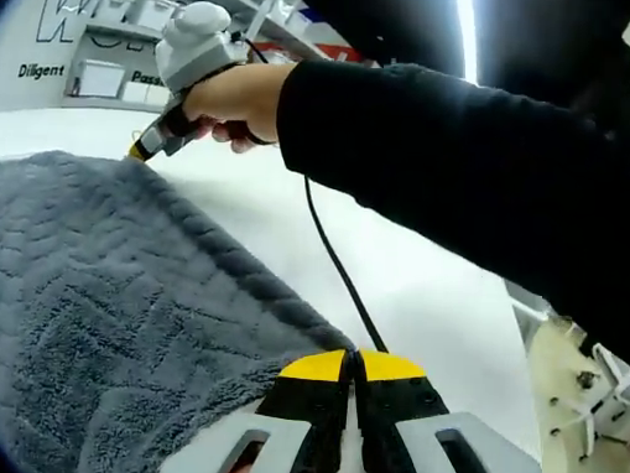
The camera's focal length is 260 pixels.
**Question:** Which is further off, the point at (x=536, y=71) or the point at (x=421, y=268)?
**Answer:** the point at (x=536, y=71)

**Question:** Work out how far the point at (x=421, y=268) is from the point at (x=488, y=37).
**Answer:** 3393 mm

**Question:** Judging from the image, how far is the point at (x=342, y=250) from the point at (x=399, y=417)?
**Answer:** 202 mm

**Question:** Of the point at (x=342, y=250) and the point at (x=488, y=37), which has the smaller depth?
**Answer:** the point at (x=342, y=250)

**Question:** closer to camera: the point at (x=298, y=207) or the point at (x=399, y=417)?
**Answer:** the point at (x=399, y=417)

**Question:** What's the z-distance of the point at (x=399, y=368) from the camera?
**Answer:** 87 mm

